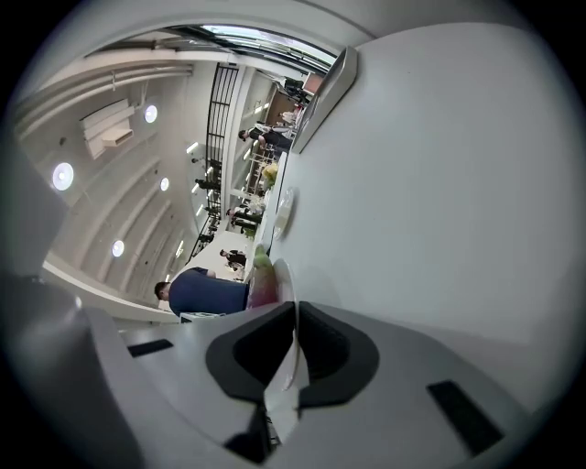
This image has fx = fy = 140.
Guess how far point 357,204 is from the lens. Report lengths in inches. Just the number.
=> 4.6
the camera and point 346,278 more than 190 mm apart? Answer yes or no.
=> no
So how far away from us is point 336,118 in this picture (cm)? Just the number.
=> 20.6
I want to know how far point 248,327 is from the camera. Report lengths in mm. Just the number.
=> 66
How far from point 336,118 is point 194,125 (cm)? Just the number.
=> 673.7
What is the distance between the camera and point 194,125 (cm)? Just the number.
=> 377.1
